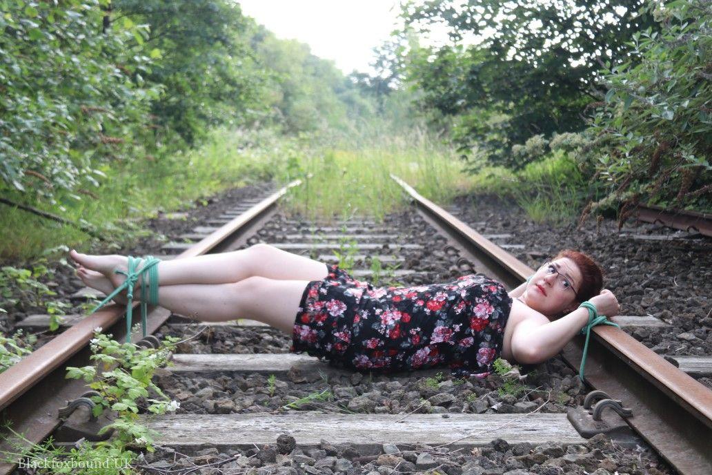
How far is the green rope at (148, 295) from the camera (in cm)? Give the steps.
Edges: (152, 256), (127, 342)
Real size: about 35.4 cm
Size in pixels = sqrt((152 - 127)^2 + (342 - 256)^2) = 90 px
Focal length: about 730 px
Distance from the camera = focal length * real size / size in pixels = 730 * 35.4 / 90 = 287.1 cm
